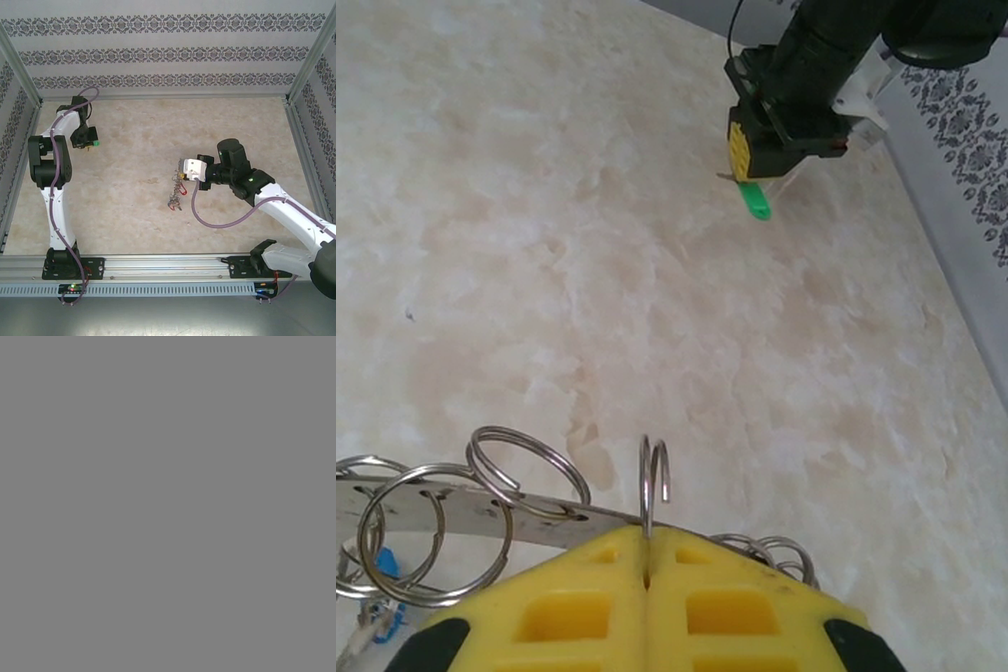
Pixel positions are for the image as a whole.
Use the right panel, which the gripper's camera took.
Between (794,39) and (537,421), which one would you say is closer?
(537,421)

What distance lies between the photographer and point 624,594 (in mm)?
69

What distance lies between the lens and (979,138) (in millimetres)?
659

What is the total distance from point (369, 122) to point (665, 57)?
321mm

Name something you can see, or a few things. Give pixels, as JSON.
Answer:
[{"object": "blue tag", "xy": [389, 573]}]

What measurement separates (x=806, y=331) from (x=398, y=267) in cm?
30.4

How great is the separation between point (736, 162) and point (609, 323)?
215 millimetres

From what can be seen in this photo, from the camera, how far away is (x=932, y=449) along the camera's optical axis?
18.26 inches

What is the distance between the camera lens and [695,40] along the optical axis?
622mm

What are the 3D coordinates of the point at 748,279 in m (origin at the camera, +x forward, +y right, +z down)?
(0.459, 0.061, -0.046)

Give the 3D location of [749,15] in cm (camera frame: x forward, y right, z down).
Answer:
(70.7, 9.6, -39.8)

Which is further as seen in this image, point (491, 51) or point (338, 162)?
point (491, 51)

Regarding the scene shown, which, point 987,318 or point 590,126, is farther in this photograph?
point 987,318

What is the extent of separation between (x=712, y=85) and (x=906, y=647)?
0.524 m

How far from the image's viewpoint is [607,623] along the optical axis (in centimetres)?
6.4

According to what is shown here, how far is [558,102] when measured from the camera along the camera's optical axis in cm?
45.5

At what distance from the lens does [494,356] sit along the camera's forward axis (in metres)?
0.316

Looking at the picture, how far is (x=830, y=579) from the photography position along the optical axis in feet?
1.154
